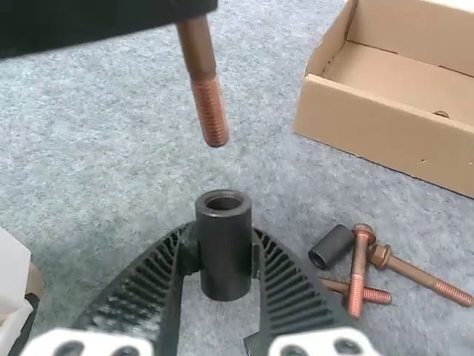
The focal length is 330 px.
How wide is the sleeve seen at (223, 245), so I know how far to open the claw? No need to be exact. Tell me briefly.
Answer: Probably around 2 cm.
What is the longest measurement of the sleeve seen at (223, 245)? No need to be exact. Tell me briefly.
Answer: 4 cm end to end.
